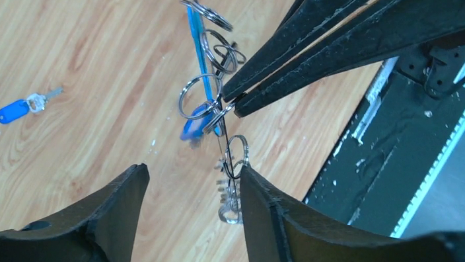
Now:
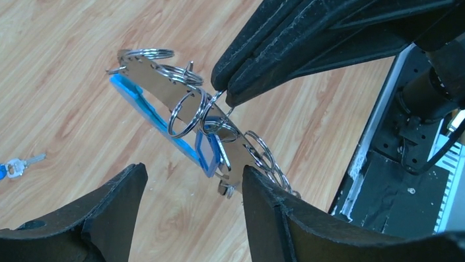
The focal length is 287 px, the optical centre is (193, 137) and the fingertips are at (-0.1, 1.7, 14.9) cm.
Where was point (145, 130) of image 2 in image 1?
[158, 57]
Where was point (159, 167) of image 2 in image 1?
[174, 97]
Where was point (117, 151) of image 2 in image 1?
[131, 82]
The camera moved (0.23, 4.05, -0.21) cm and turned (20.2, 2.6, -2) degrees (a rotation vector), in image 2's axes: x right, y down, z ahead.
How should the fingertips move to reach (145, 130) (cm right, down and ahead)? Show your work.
Match in image 1: (158, 57)
Lens distortion: small
With the camera's turn undone = (158, 57) rotated by (-20.2, -2.6, 2) degrees = (147, 159)
Parallax in y = 159 - 130 = 29 px
Pixels from centre = 159 - 137 = 22 px
Depth = (focal length × move down - pixels from centre × move ahead) / parallax = (287 × 4.05 - 22 × (-0.21)) / 29 = (1162.35 - (-4.62)) / 29 = 1166.97 / 29 = 40.2 cm
Right of the camera = (x - centre x) × depth / focal length = (145 - 193) × 40.2 / 287 = -6.7 cm
Down from the camera = (y - centre y) × depth / focal length = (130 - 137) × 40.2 / 287 = -1.0 cm
From the fingertips = (right, down, depth) - fingertips = (-6.7, -1.0, 40.2) - (-0.1, 1.7, 14.9) = (-6.6, -2.7, 25.3) cm
Is that point where the fingertips would close? no
